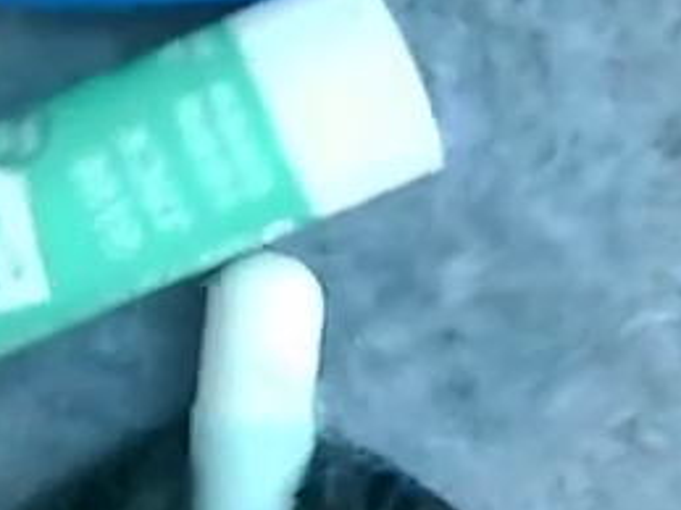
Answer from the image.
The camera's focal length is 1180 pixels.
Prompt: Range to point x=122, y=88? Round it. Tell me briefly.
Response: 10 cm.

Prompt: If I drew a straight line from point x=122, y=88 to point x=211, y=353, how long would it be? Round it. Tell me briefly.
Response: Roughly 3 cm.

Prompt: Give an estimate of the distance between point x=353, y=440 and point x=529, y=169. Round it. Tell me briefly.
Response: 3 cm

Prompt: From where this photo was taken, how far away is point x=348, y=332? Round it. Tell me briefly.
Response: Depth: 12 cm.

